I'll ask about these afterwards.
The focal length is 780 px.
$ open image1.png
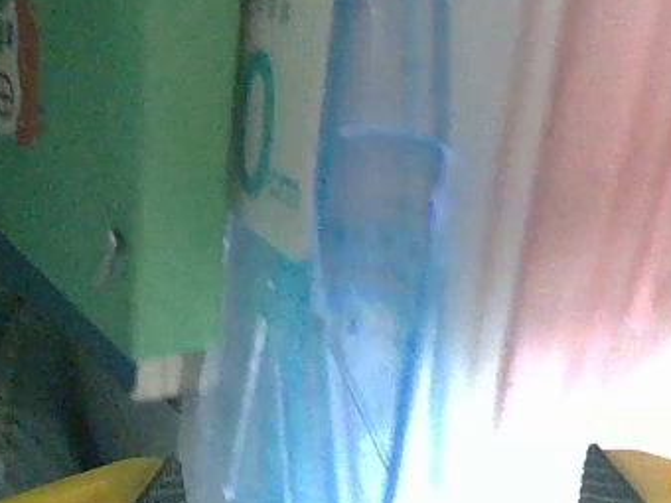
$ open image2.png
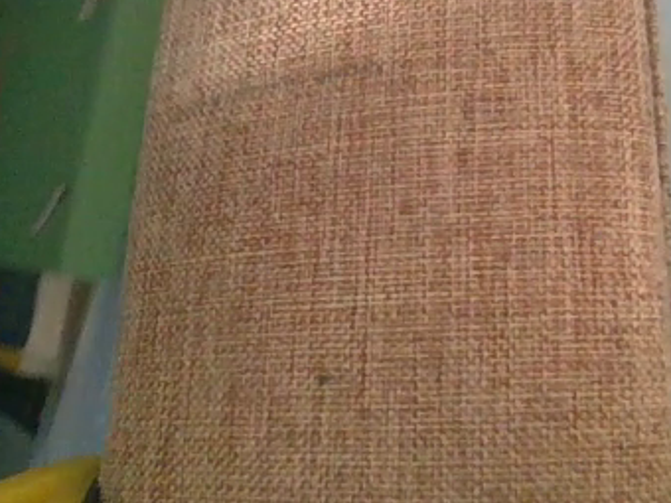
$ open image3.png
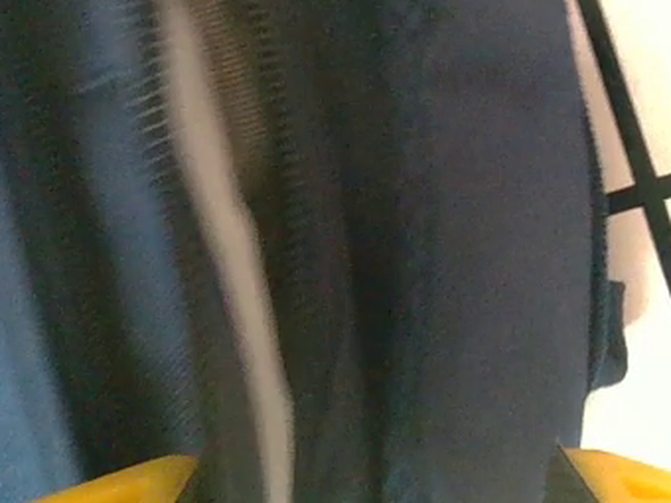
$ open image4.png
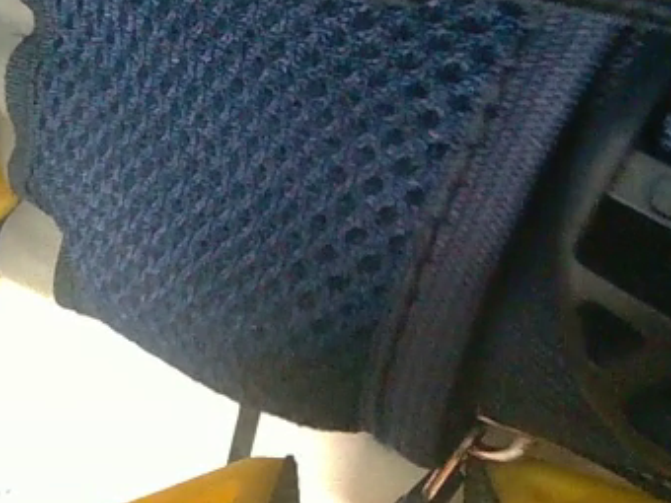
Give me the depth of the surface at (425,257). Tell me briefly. That's 7.7 centimetres.
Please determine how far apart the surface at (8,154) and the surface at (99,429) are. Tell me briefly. Just about 4.9 centimetres.
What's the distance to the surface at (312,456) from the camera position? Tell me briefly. The surface at (312,456) sits about 11.4 centimetres away.
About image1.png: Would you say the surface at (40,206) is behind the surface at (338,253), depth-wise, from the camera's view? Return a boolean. true
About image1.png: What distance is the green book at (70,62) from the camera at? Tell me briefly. Roughly 14.5 centimetres.
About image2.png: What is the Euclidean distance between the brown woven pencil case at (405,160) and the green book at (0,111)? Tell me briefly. Close to 18.9 centimetres.
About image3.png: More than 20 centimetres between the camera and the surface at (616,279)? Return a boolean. false
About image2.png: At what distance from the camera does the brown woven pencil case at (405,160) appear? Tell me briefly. It's about 7.7 centimetres away.
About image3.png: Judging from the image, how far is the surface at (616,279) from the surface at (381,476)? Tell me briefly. It's about 6.3 centimetres.
